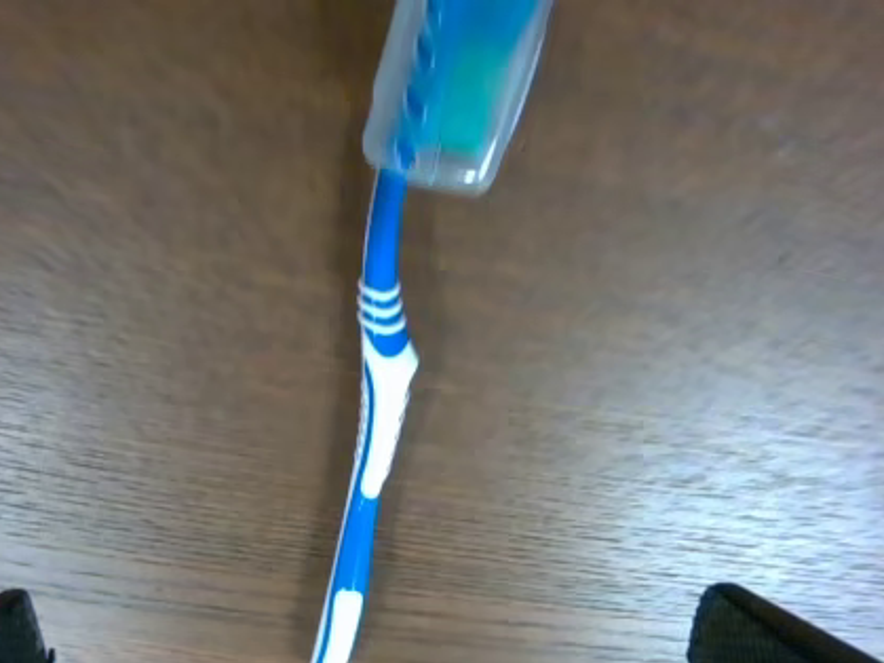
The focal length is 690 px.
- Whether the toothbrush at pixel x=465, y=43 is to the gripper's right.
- yes
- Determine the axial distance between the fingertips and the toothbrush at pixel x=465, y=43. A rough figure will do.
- About 4 cm, forward only.
